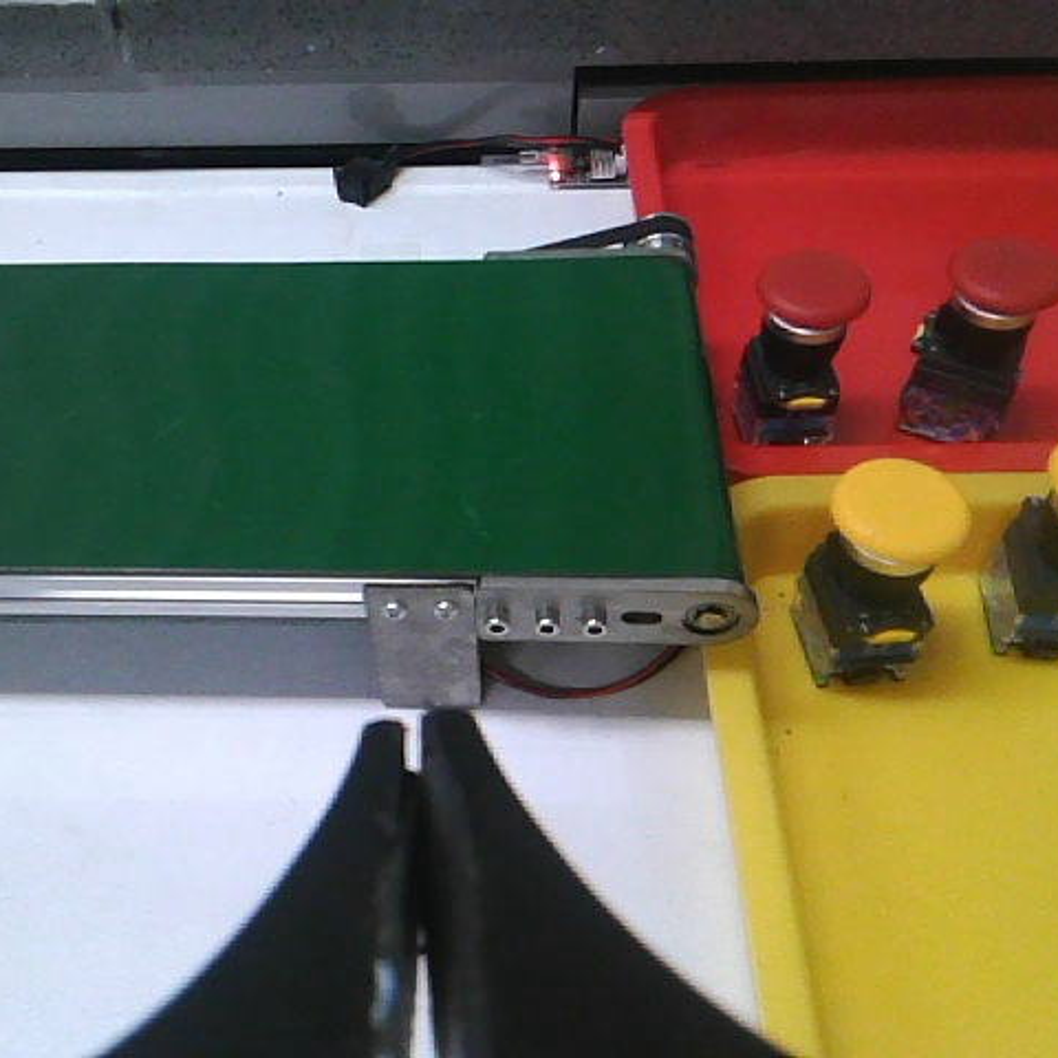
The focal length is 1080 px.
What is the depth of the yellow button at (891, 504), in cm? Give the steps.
Physical span ≈ 3.4 cm
Edge pixels: (855, 468), (944, 557)
Apparent span = √((944 − 855)² + (557 − 468)²) = 126 px
Depth = focal length × physical span / apparent span = 1080 × 3.4 / 126 = 29.1 cm
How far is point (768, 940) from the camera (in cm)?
28.2
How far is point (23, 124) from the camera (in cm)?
57.2
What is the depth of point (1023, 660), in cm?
35.2
